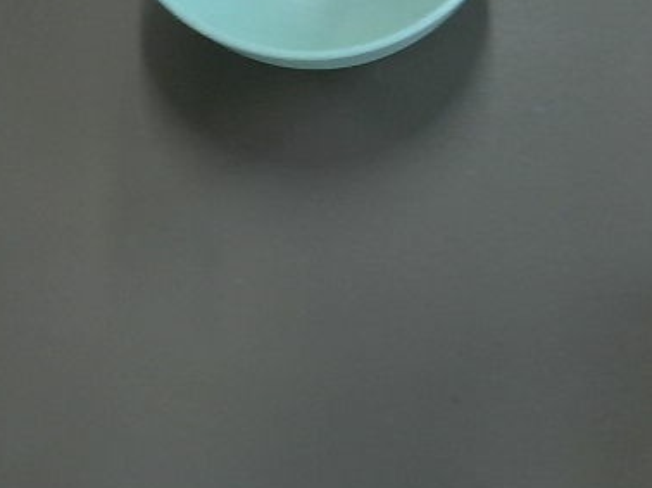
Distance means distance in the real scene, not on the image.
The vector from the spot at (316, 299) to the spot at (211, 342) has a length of 42 mm.
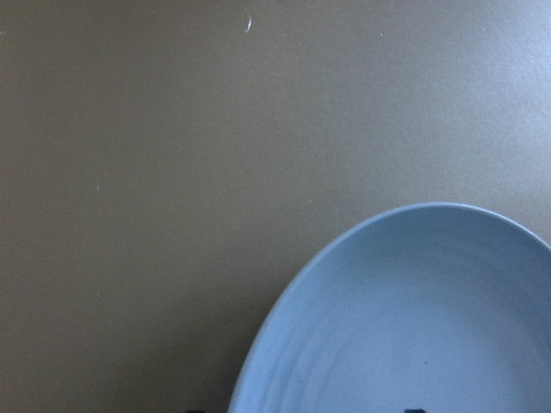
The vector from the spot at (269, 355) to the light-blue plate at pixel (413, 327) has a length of 76 mm.
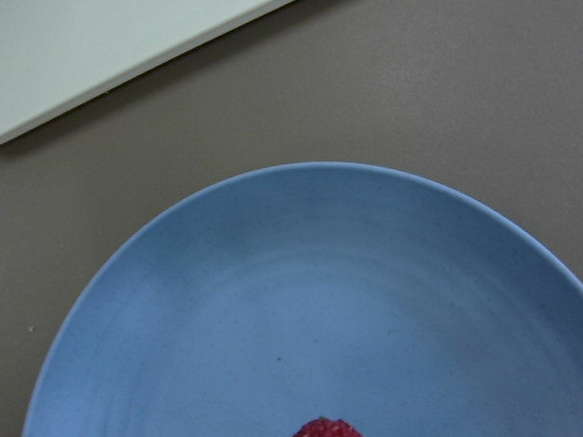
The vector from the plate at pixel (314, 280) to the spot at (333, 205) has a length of 34 mm.
